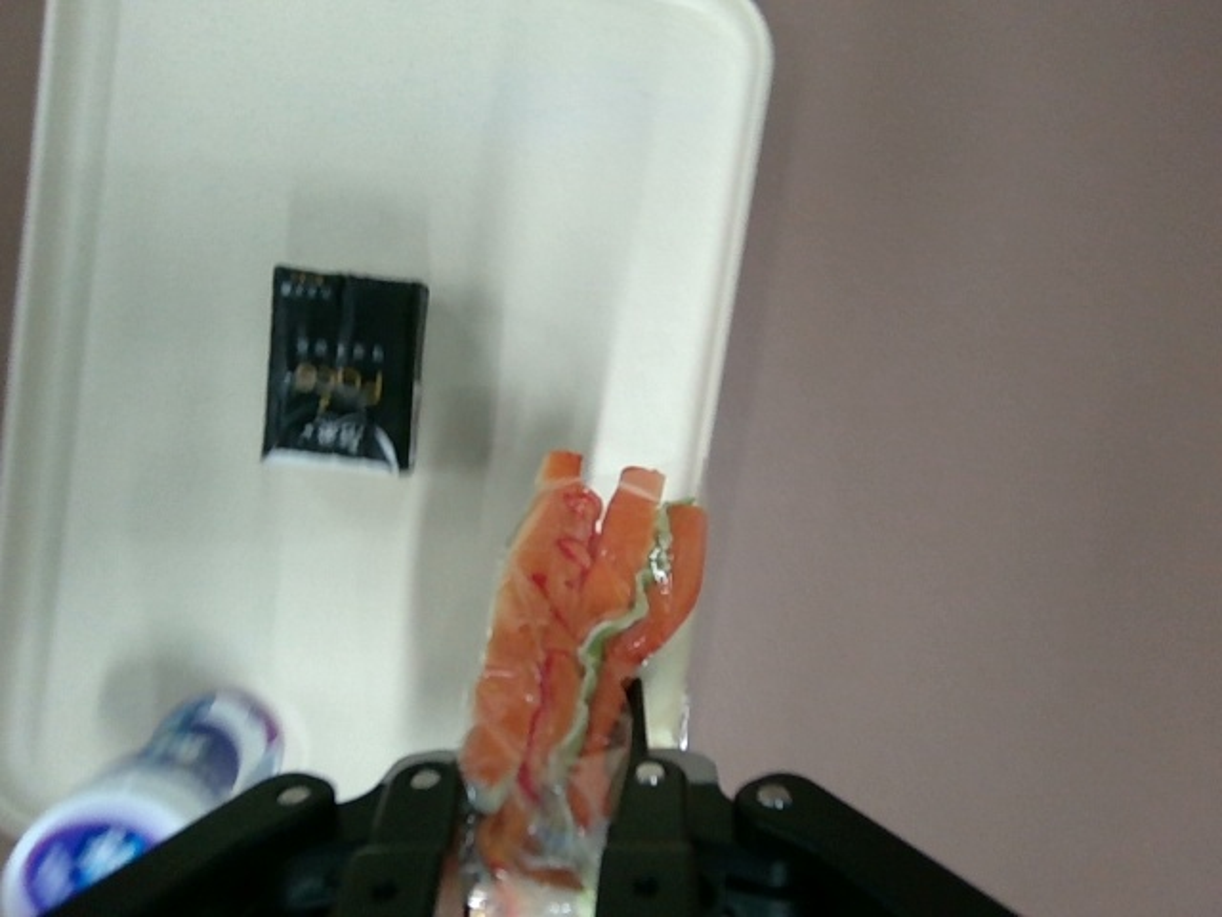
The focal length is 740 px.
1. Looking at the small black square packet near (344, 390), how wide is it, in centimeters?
~5.4 cm
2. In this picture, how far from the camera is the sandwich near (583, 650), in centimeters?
~13.9 cm
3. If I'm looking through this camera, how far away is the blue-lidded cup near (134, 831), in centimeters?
~22.1 cm
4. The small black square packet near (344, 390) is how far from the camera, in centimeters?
~27.0 cm
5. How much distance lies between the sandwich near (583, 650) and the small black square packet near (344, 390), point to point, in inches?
~6.8 in
